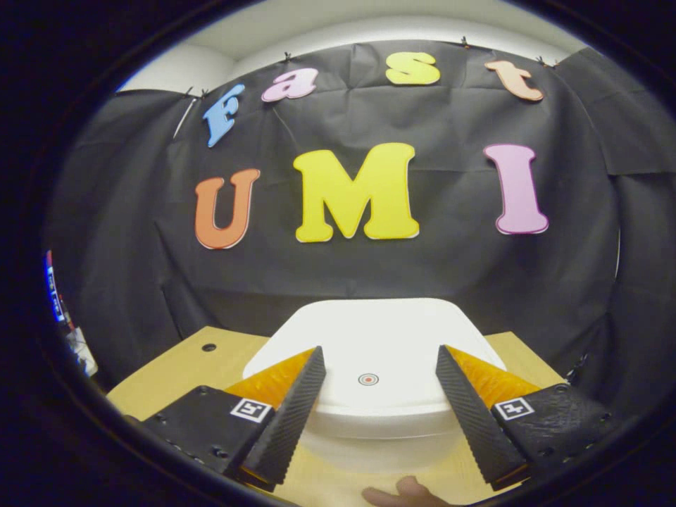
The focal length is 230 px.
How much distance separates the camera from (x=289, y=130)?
65.5cm

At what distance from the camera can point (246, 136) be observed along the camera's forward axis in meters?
0.688

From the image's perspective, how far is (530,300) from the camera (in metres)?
0.489

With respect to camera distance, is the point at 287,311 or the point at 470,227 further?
the point at 287,311

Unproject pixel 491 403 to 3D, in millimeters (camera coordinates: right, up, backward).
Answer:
(65, -78, -61)

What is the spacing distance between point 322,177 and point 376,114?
29.6 centimetres

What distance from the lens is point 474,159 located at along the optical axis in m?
0.498

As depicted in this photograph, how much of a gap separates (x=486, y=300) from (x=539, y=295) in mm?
195

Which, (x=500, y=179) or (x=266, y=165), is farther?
(x=266, y=165)

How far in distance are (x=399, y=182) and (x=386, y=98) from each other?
360 millimetres

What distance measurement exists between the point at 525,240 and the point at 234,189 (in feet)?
3.087

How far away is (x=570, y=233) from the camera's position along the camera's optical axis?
1.315 ft

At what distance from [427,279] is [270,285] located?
18.91 inches

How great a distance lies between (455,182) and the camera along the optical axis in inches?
20.69

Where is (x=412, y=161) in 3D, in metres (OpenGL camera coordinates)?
(0.197, 0.297, -0.558)

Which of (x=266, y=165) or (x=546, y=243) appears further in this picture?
(x=266, y=165)

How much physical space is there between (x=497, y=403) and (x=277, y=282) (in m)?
0.680

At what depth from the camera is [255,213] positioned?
690 millimetres

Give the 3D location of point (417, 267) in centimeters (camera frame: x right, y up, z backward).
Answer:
(21.6, -4.4, -58.2)

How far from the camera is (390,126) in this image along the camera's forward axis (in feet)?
1.868

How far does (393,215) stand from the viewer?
1.919 ft
